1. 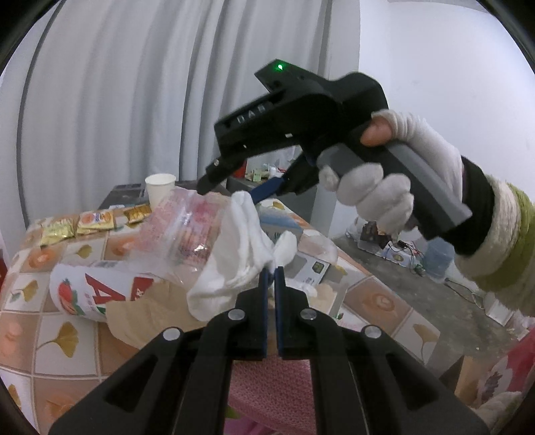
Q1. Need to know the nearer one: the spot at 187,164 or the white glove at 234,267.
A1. the white glove at 234,267

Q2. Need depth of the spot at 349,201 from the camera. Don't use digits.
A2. thirteen centimetres

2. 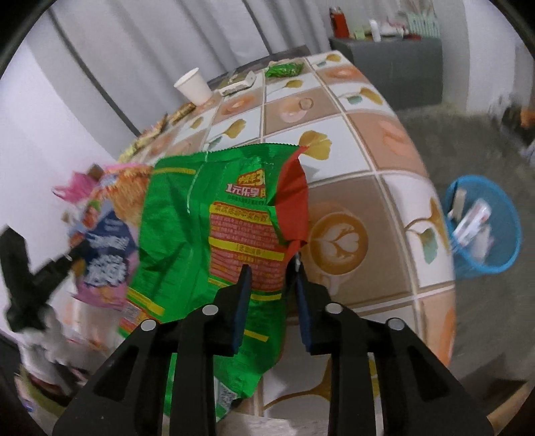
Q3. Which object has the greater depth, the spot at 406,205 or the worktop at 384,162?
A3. the worktop at 384,162

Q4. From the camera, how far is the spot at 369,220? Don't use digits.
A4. fifteen centimetres

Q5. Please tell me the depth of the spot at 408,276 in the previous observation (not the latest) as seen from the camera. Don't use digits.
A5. one hundred eighteen centimetres

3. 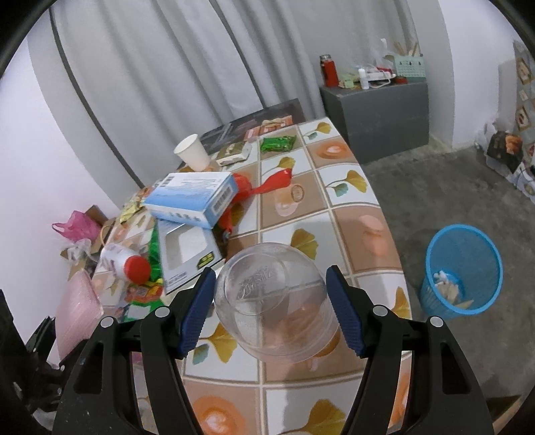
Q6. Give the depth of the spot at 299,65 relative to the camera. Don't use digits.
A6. eighty-four centimetres

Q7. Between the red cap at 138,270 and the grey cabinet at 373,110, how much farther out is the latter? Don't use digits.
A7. fifty-six centimetres

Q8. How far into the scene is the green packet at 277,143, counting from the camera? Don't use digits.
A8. forty centimetres

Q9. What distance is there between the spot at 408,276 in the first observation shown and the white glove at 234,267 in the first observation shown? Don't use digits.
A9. one hundred fifty centimetres

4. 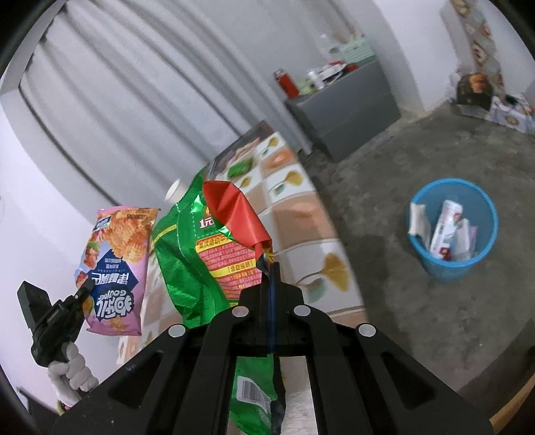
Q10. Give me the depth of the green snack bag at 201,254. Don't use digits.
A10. twelve centimetres

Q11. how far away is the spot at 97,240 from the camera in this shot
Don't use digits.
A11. twenty-four centimetres

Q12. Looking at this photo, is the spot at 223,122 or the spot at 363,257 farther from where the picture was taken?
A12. the spot at 223,122

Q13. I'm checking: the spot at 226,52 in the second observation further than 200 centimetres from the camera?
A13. no

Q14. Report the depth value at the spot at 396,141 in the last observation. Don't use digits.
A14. eighty-eight centimetres

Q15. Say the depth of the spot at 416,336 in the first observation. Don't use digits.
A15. nineteen centimetres

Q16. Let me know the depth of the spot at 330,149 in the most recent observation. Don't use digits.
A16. one hundred two centimetres

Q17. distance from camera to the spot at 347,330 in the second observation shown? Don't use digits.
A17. six centimetres

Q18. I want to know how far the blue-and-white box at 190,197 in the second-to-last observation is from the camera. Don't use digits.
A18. twenty-three centimetres

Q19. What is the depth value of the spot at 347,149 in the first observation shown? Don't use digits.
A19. thirteen centimetres

